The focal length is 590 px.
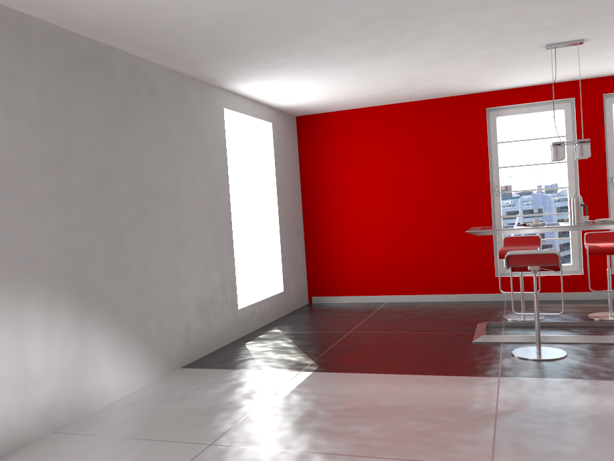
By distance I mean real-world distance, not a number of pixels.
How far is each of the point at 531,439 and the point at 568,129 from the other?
16.7 ft

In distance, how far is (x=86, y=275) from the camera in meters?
4.03

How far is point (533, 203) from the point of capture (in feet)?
24.2

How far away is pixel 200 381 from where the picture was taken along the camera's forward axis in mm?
4628

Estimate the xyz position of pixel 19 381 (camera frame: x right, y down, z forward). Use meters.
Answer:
(-1.68, 0.88, 3.43)

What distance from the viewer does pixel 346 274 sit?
809 centimetres

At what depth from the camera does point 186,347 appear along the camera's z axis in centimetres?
520

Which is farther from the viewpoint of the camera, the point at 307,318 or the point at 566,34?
the point at 307,318

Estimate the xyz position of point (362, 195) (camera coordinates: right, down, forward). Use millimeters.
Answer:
(738, -474, 7960)

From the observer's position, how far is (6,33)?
11.5 feet

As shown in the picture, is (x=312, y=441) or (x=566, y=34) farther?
(x=566, y=34)

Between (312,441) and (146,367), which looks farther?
(146,367)

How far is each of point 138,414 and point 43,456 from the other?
723 millimetres

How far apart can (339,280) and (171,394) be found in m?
4.10

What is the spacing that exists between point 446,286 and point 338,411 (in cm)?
426

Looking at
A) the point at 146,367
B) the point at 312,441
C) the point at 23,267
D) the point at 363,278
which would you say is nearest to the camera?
the point at 312,441

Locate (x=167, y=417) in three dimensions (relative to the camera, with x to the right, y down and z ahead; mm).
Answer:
(-903, 1208, 3815)

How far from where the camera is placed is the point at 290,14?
4.02m

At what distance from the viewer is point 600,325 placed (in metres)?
5.61

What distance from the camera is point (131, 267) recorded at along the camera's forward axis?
4.51 m

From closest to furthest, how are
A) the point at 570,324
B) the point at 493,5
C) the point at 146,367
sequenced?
the point at 493,5 → the point at 146,367 → the point at 570,324

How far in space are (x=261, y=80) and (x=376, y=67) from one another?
113 cm

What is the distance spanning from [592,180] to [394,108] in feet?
8.35
